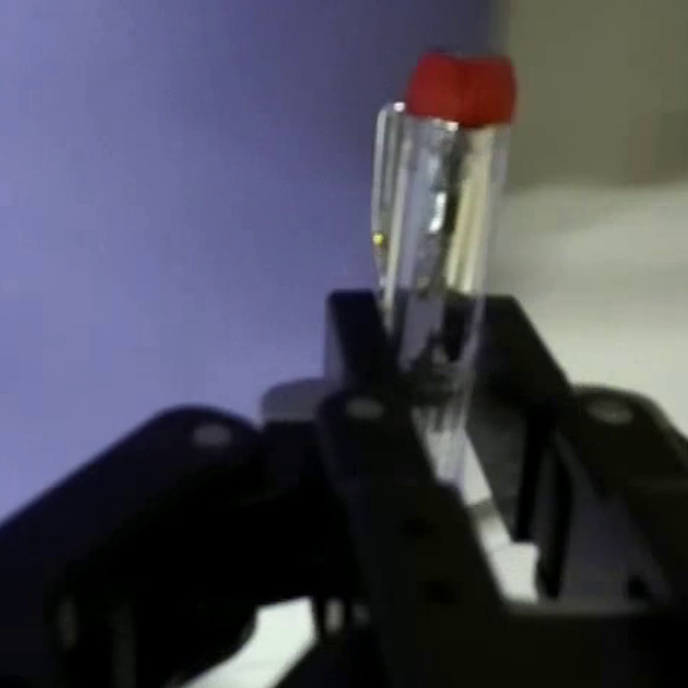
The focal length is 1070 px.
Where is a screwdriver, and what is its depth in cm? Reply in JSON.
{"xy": [444, 205], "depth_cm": 15.0}
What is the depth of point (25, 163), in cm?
21.2
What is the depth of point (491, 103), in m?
0.15
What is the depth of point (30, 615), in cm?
9.1
